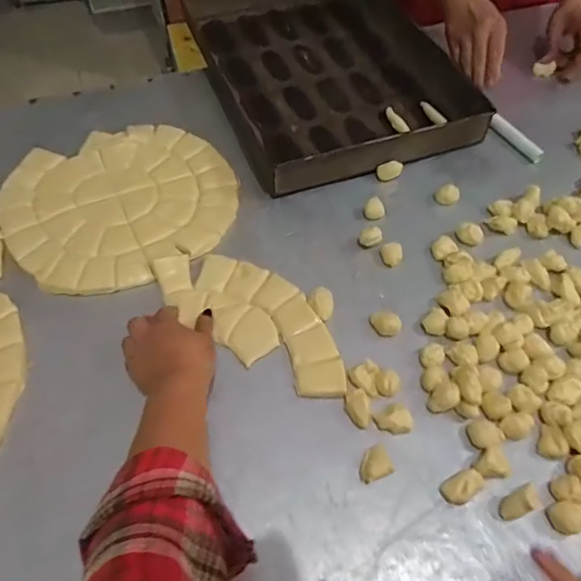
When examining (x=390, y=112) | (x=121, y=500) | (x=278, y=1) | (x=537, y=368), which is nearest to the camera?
(x=121, y=500)

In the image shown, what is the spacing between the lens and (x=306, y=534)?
19.52 inches

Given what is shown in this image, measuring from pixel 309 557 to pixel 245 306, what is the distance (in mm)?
282

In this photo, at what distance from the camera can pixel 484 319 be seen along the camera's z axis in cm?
60.3

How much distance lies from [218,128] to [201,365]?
481mm

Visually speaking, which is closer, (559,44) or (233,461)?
(233,461)

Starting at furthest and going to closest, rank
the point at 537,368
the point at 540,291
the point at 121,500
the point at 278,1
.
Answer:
the point at 278,1, the point at 540,291, the point at 537,368, the point at 121,500

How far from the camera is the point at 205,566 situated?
32.7cm

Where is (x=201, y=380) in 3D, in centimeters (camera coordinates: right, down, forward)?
(-8.4, 8.6, 49.6)

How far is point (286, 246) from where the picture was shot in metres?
0.700

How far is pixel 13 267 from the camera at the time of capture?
676mm

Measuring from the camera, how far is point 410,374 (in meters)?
0.604

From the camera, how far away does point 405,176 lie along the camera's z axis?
75.3cm

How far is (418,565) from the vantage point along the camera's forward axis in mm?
477

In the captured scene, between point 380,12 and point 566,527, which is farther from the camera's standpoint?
point 380,12

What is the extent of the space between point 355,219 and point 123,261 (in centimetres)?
31.1

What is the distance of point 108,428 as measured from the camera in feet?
1.790

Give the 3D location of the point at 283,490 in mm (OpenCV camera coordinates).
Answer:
(-6, 200, 519)

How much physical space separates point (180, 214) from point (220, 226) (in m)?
0.059

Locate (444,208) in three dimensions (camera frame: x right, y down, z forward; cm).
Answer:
(22.0, -11.6, 72.7)

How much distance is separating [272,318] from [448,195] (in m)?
0.315

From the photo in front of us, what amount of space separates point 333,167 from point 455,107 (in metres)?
0.262
